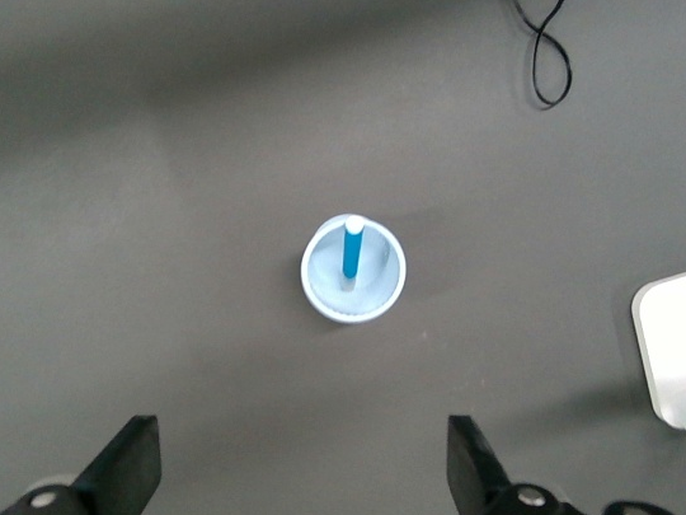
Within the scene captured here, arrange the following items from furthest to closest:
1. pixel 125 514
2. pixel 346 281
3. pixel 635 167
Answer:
pixel 635 167, pixel 346 281, pixel 125 514

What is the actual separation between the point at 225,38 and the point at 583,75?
0.37m

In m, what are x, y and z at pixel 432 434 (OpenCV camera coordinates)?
(0.100, 0.198, 0.554)

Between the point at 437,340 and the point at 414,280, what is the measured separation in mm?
72

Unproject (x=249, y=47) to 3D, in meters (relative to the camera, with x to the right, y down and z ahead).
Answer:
(-0.095, -0.213, 0.494)

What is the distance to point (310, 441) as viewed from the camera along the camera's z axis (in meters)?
0.55

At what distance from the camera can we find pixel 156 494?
0.55m

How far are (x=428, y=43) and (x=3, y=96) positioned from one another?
1.436 feet

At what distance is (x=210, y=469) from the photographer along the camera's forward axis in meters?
0.54

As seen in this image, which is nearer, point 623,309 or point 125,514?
point 125,514

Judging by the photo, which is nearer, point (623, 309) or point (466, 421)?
point (466, 421)

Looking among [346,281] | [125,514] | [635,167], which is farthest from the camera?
[635,167]

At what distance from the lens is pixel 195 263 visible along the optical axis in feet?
1.69

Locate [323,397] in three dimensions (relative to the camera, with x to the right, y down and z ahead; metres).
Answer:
(-0.022, 0.154, 0.542)

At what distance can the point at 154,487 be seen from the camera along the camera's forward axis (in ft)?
0.47

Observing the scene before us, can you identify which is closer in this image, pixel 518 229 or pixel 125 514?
pixel 125 514

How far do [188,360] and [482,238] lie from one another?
0.34 m

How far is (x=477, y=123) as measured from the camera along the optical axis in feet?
1.69

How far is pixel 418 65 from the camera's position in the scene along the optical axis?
19.91 inches

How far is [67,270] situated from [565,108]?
55.2 centimetres

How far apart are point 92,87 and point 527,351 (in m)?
0.54

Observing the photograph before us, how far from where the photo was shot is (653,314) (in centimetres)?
53.9

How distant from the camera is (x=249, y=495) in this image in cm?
55.1
